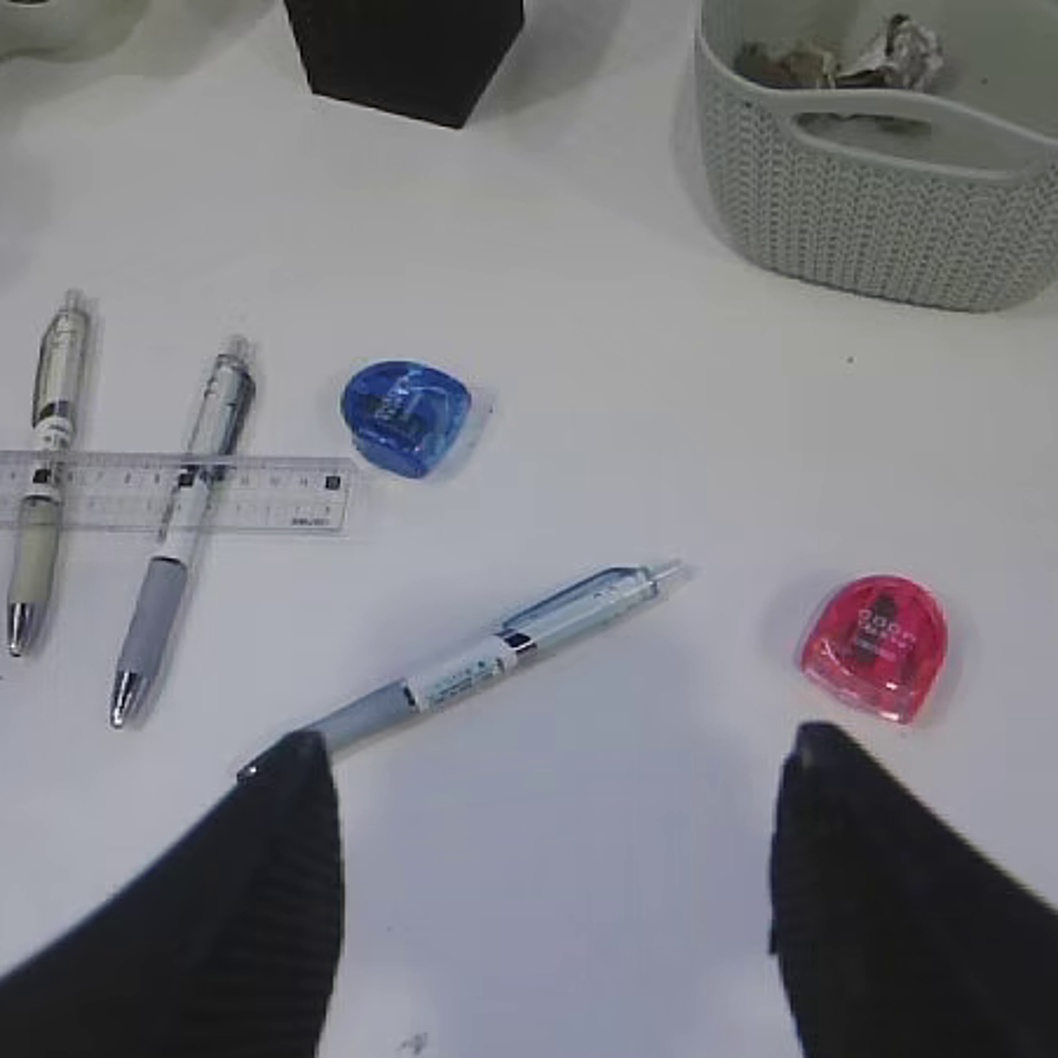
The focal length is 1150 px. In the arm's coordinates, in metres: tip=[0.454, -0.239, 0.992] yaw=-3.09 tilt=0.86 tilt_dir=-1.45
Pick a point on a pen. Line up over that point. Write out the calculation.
Pen: pixel (489, 669)
Going straight down, the gripper lands at: (599, 937)
Offset right in the image ≈ -0.031 m
Offset up in the image ≈ 0.077 m
Image right, in the arm's axes = (cos(yaw), sin(yaw)) = (cos(-3.09), sin(-3.09)) = (-0.999, -0.052)
Image up, in the arm's axes = (-sin(yaw), cos(yaw)) = (0.052, -0.999)
Move = offset right × image right + offset up × image up = -0.031 × (-0.999, -0.052) + 0.077 × (0.052, -0.999) = (0.035, -0.075) m
Goal = tip + move = (0.454, -0.239) + (0.035, -0.075) = (0.489, -0.314) m
Distance to move = √(0.035² + (-0.075)²) = 0.083 m
Lined up before moving (within 0.02 m)? 0.083 ≥ 0.02, so no
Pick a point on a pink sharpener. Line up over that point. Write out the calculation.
Pink sharpener: pixel (878, 650)
Going straight down, the gripper lands at: (599, 937)
Offset right in the image ≈ 0.085 m
Offset up in the image ≈ 0.076 m
Image right, in the arm's axes = (cos(yaw), sin(yaw)) = (cos(-3.09), sin(-3.09)) = (-0.999, -0.052)
Image up, in the arm's axes = (-sin(yaw), cos(yaw)) = (0.052, -0.999)
Move = offset right × image right + offset up × image up = 0.085 × (-0.999, -0.052) + 0.076 × (0.052, -0.999) = (-0.081, -0.080) m
Goal = tip + move = (0.454, -0.239) + (-0.081, -0.080) = (0.373, -0.319) m
Distance to move = √((-0.081)² + (-0.080)²) = 0.114 m
Lined up before moving (within 0.02 m)? 0.114 ≥ 0.02, so no
